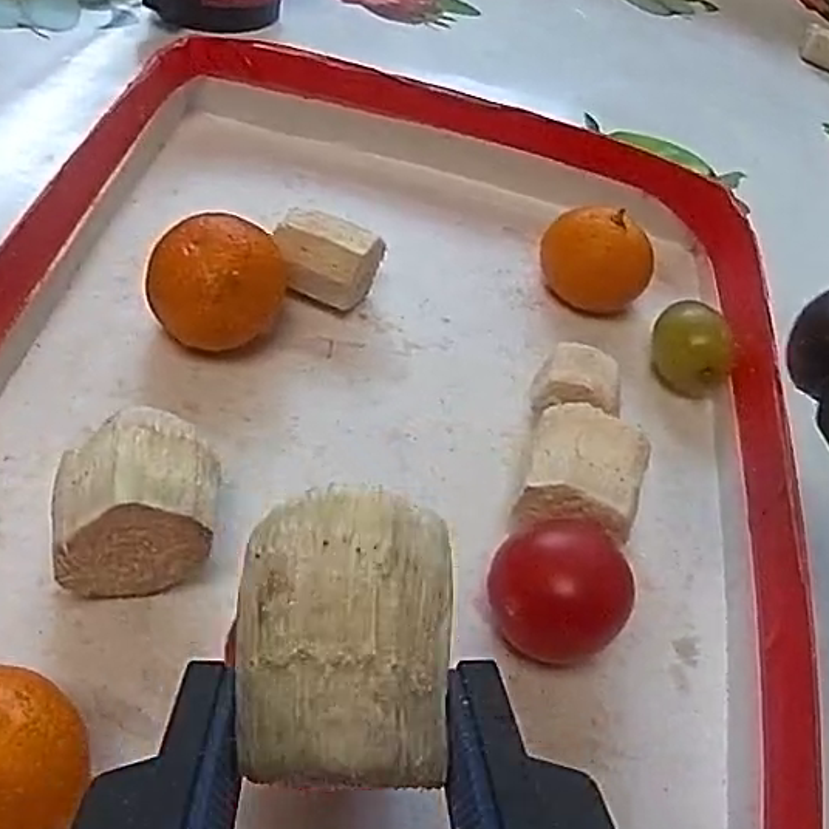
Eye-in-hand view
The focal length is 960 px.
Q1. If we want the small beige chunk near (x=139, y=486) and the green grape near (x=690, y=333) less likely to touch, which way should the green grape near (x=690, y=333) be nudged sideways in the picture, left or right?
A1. right

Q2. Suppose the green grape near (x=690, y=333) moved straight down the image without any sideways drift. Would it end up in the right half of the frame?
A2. yes

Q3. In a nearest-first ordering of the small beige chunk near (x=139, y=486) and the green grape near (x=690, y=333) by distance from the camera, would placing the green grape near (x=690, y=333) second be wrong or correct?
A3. correct

